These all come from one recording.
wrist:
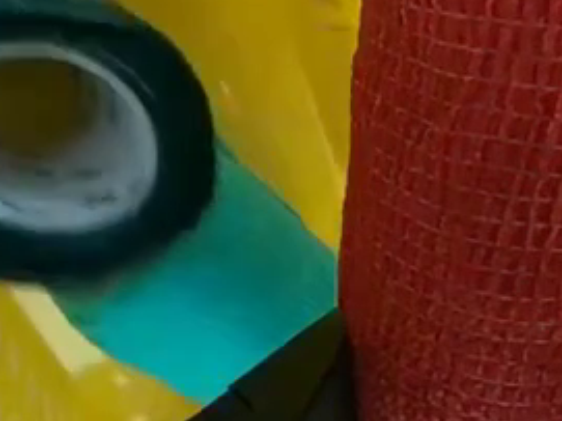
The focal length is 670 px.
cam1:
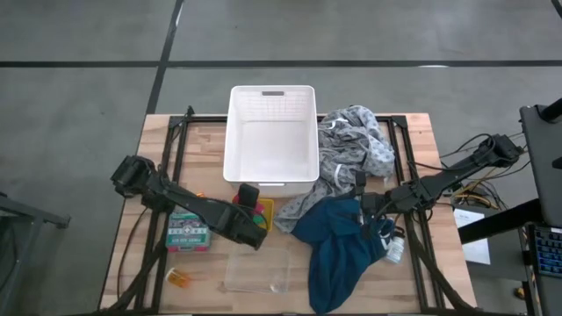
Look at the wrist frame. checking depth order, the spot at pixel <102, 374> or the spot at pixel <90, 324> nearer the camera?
the spot at pixel <90, 324>
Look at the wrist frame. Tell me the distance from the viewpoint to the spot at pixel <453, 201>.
6.5 cm
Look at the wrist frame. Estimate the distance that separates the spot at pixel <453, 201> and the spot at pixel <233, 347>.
7.6 cm
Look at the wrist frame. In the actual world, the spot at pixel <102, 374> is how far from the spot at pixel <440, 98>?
13.4 cm
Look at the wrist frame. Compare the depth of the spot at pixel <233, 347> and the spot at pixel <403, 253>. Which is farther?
the spot at pixel <233, 347>
